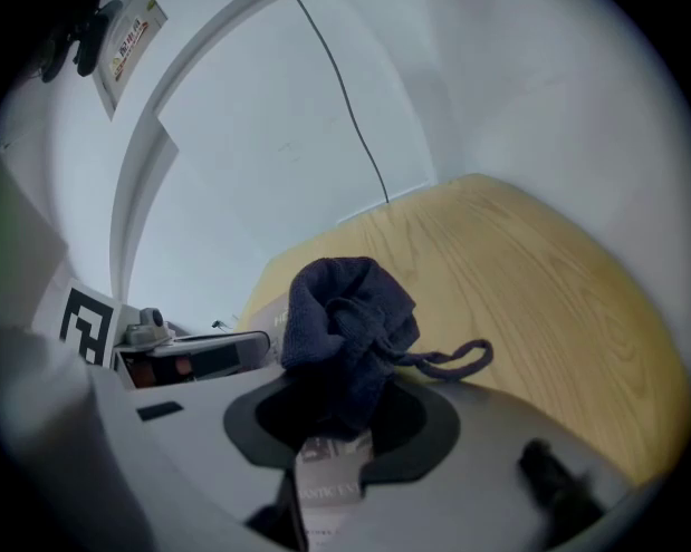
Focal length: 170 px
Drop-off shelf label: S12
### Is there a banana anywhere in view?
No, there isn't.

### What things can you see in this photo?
A cloth, a wooden tabletop, a cable, a black-and-white marker, a book and gripper jaws.

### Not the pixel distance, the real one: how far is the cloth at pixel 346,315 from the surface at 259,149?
56.8 centimeters

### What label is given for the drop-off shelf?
The drop-off shelf label is S12.

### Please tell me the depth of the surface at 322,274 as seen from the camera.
10.4 centimeters

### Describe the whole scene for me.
A wide, fisheye view looks past a gripper toward a light wooden surface and pale walls. A dark blue bunched-up fabric item with a loop sits at the black jaws. A thin dark cable runs down the wall behind, and a square black-and-white marker stands to the left.

